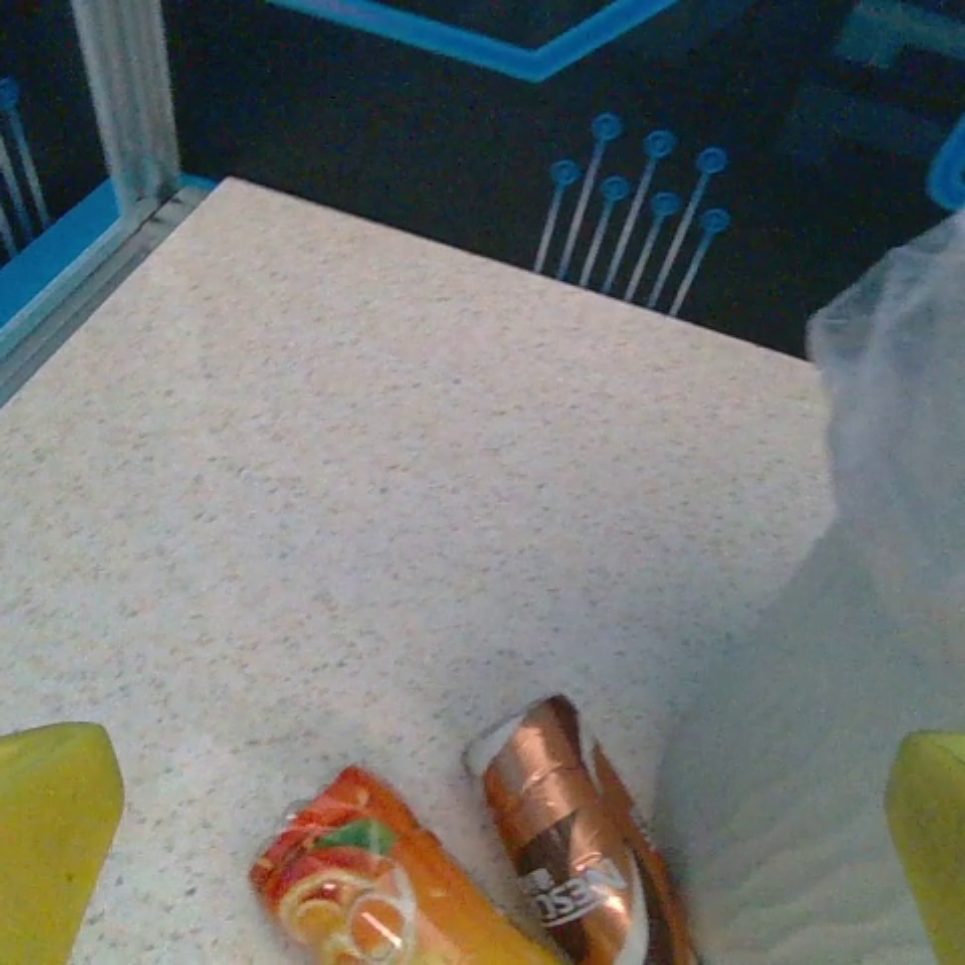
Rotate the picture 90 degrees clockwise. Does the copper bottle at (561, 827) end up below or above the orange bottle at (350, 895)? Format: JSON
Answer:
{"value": "below"}
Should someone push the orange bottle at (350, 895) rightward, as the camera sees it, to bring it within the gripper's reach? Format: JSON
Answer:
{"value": "yes"}
